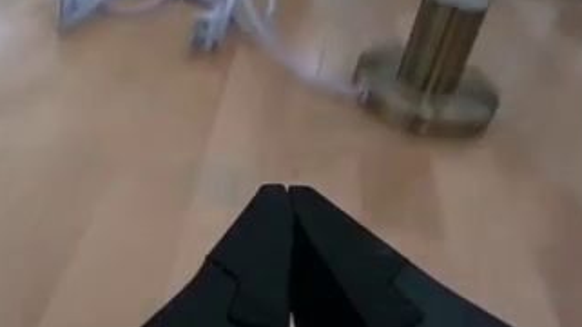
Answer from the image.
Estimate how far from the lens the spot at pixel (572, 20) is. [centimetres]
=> 62.6
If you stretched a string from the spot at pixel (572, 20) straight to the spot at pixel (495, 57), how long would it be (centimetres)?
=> 17.2
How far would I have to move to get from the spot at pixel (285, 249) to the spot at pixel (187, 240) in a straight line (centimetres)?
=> 19.9
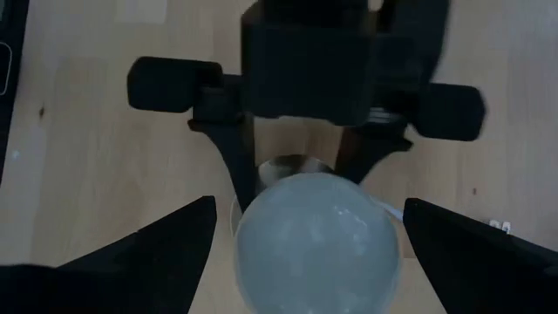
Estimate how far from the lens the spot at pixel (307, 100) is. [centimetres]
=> 9.1
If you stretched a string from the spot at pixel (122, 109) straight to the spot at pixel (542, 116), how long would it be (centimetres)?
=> 35.8
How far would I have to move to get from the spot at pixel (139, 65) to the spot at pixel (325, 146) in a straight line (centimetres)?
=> 14.9
